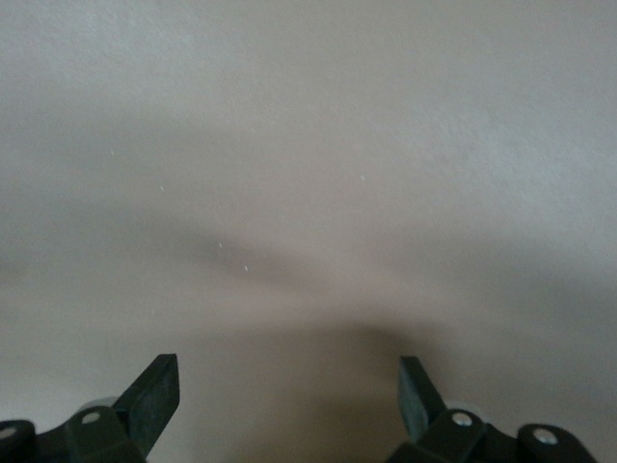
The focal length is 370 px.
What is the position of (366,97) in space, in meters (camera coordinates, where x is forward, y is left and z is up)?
(0.253, -0.038, 0.094)

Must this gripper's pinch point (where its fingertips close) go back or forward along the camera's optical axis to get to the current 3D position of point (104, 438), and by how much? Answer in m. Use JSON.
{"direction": "back", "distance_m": 0.069}

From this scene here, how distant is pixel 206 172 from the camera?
26.9 centimetres

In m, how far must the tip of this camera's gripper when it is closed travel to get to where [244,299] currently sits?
0.134

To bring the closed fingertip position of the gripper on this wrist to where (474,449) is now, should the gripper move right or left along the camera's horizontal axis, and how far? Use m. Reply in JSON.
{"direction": "right", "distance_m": 0.052}

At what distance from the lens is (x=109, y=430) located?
99 mm

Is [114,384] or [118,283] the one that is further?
[114,384]

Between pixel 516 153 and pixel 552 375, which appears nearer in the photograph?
pixel 516 153

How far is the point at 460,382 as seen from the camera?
302mm

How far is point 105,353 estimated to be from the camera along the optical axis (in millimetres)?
306

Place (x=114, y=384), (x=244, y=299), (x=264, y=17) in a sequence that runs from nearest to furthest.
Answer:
(x=264, y=17)
(x=244, y=299)
(x=114, y=384)

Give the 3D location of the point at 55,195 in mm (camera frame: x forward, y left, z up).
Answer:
(276, 191, 30)

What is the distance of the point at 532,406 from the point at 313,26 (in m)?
0.338

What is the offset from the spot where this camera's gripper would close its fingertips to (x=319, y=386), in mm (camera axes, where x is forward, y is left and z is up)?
(143, -17, -62)

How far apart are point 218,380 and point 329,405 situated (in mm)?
95

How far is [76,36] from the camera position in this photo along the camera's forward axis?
0.822 ft

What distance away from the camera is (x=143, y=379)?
127 millimetres

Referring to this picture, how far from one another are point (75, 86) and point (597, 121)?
0.360 metres

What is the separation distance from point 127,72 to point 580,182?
32.6 cm

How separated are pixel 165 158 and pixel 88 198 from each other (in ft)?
0.222

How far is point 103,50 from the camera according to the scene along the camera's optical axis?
25.2cm

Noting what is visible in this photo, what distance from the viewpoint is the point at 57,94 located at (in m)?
0.260

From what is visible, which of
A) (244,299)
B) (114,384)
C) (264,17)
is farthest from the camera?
(114,384)

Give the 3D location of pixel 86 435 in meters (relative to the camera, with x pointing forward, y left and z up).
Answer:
(0.097, 0.059, -0.052)

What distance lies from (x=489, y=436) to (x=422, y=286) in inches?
7.31

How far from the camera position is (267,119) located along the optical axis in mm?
259

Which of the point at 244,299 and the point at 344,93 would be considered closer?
the point at 344,93
